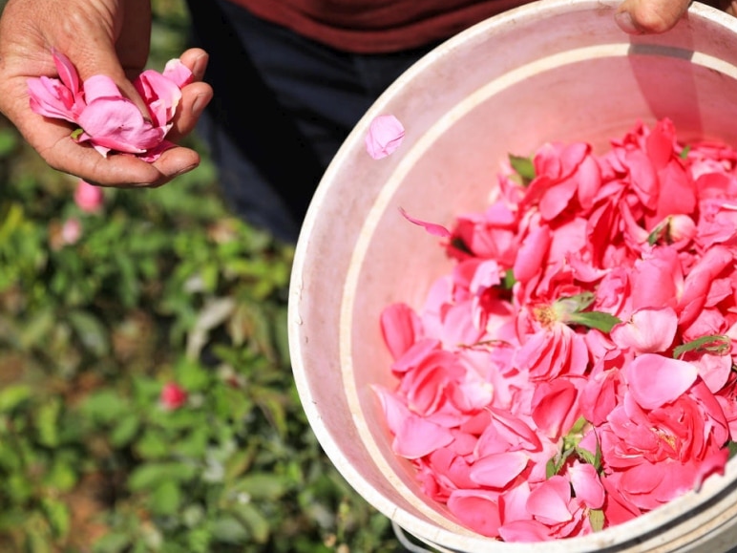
Q: Give me the direct distance from the green leaf at (705, 345) to the pile of pink rose petals at (608, 329). Report lengths in m. Reply in plain English.
A: They're about 0.055 metres apart.
Q: Give me the direct distance from the pink rose petal at (658, 379) to pixel (672, 181). Report lengths in m. Reply in plain English.
A: They're about 0.138 metres apart.
Q: Give me the direct distance from pixel (606, 388) to pixel (644, 60). Report lengths in m. Reply in plain English.
A: They're about 0.184 metres apart.
Q: Camera-to-pink rose petal at (658, 379) range? Report lengths in m. Reply in plain English.
A: Looks like 0.662 metres.
Q: Say the depth of pixel (644, 60). Report lengths in m. Reply in plain English.
A: That's 0.742 metres.
Q: Please report the distance between the lens and the green leaf at (705, 345). Report lengths in m. Reply in plain English.
A: 0.688 metres.
Q: Compute the depth of the pile of pink rose petals at (608, 329) in camera coordinates. Report lengths in m. Reply in plain English.
A: Looks like 0.718 metres.
